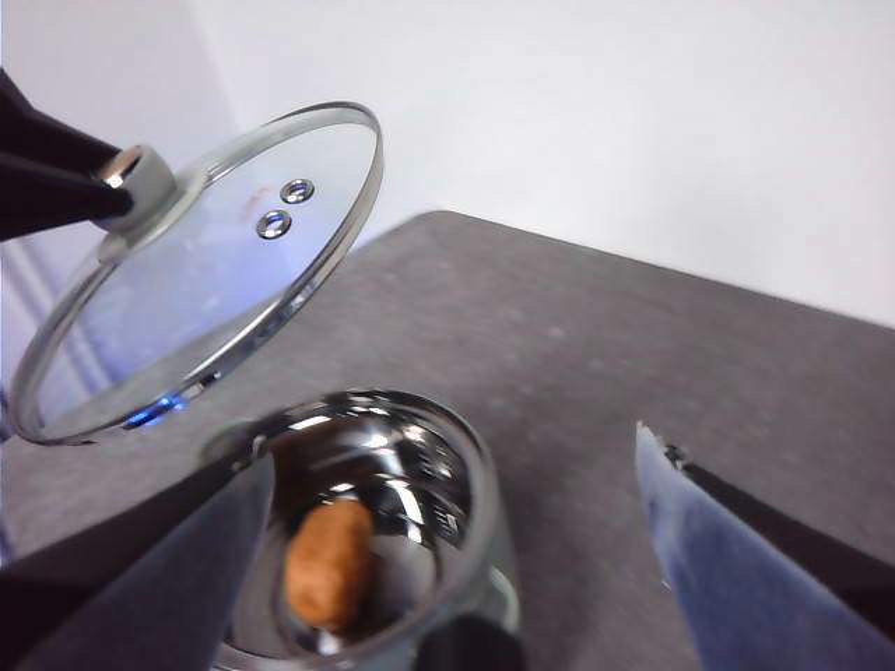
Operator: If the gripper visits the orange-brown potato and then comes home, is the homeward part of the trip rightward as seen from the wrist camera?
Options: no | yes
Robot: yes
Operator: Of the gripper's right or left sides in the wrist camera view, which one has the lid?
Options: right | left
Robot: left
Operator: If a photographer sorted just the orange-brown potato and the lid into near and far layers, would the orange-brown potato go in the foreground or the background?
Options: the background | the foreground
Robot: the background
Operator: Applying a synthetic depth-of-field filter focused right near the lens, which would lose more detail, the lid or the orange-brown potato?
Options: the orange-brown potato | the lid
Robot: the orange-brown potato
